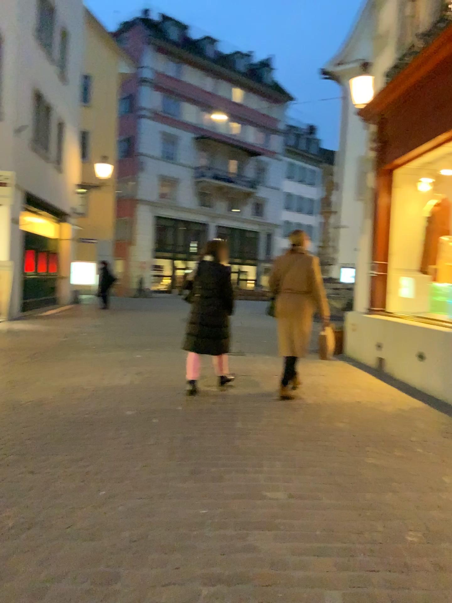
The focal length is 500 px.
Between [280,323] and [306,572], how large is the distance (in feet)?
9.96

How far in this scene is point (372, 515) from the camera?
250 cm

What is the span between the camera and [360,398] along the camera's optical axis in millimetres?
4891

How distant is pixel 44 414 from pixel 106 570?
7.86ft

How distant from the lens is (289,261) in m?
4.97

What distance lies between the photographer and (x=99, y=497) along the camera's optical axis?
2.71m

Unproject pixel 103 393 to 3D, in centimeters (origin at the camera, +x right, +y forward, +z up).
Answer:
(-120, 496, -98)

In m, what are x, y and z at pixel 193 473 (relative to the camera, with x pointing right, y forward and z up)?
(-0.19, 3.04, -1.09)

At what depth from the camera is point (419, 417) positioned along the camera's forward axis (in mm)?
4234

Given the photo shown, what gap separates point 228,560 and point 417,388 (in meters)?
3.38

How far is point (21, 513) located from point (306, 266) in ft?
10.9

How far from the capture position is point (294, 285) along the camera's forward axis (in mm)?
4910

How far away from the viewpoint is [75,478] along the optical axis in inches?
117

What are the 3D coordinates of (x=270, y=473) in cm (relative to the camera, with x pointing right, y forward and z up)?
(28, 304, -108)

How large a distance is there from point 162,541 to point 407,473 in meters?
1.58

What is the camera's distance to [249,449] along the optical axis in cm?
345

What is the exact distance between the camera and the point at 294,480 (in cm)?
293
